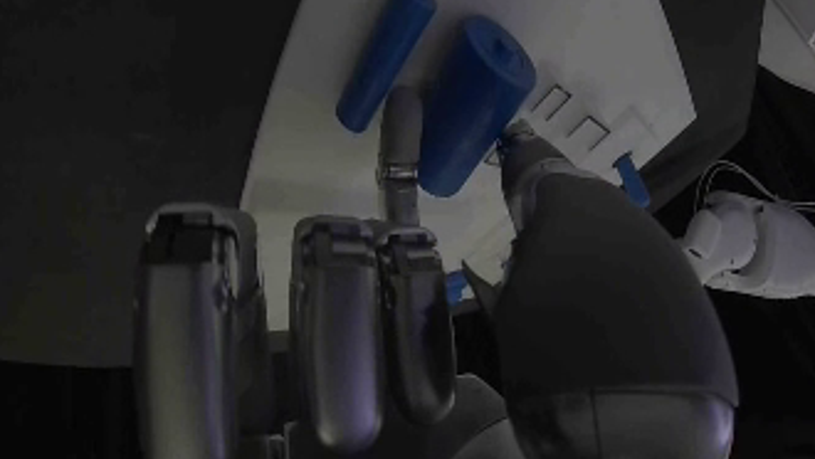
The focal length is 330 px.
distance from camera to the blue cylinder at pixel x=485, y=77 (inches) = 4.4
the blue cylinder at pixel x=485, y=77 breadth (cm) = 2.9
